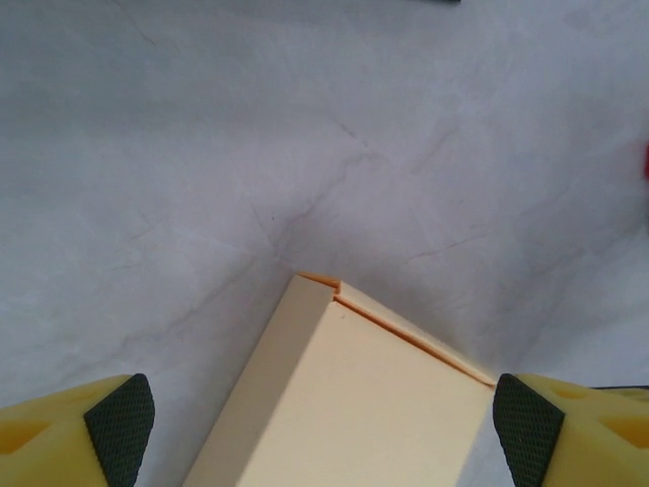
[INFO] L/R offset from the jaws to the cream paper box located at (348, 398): right: 1 centimeter
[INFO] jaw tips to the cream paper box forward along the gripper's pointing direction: 4 centimeters
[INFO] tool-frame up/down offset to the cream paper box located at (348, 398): down: 5 centimeters
